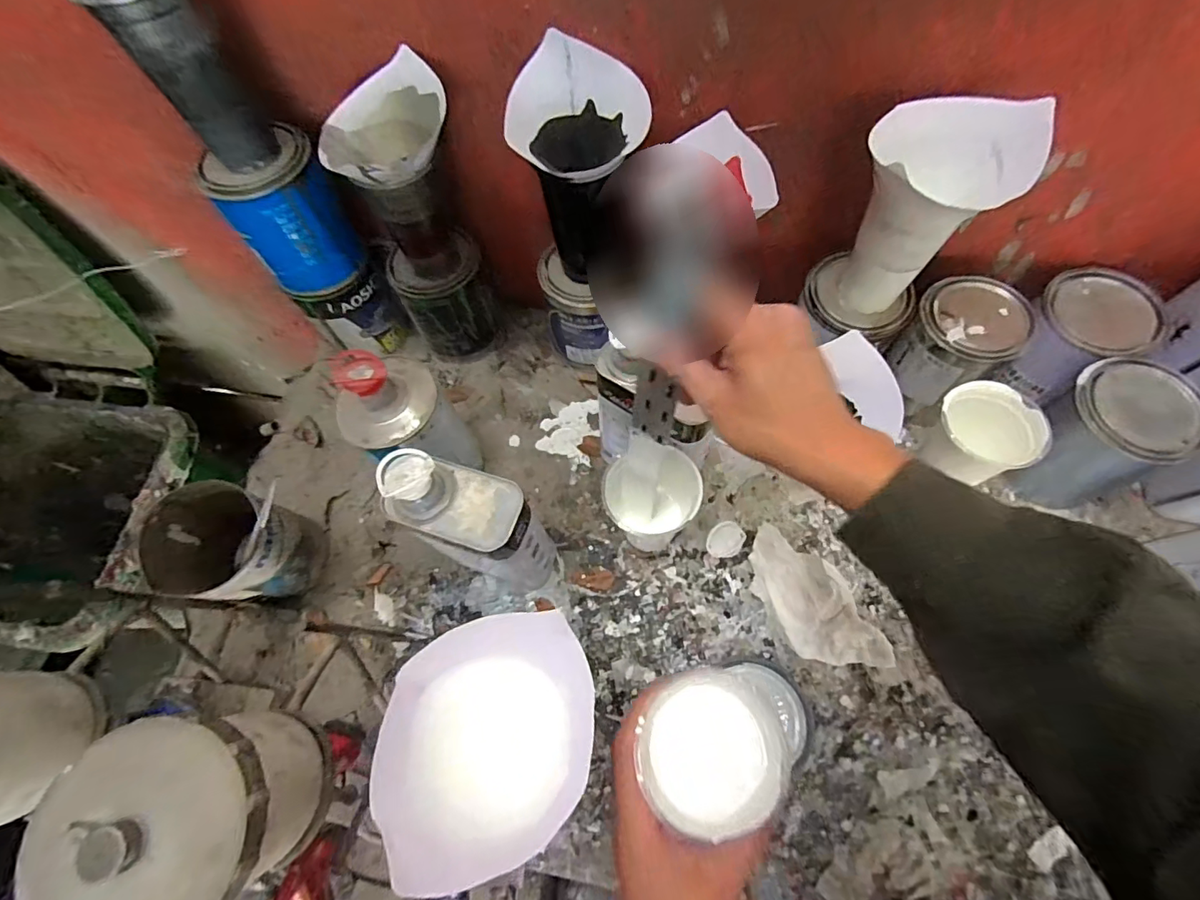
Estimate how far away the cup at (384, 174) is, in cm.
50.0
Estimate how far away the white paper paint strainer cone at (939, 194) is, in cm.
45.1
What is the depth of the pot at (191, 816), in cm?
27.8
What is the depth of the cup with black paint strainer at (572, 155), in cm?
48.7
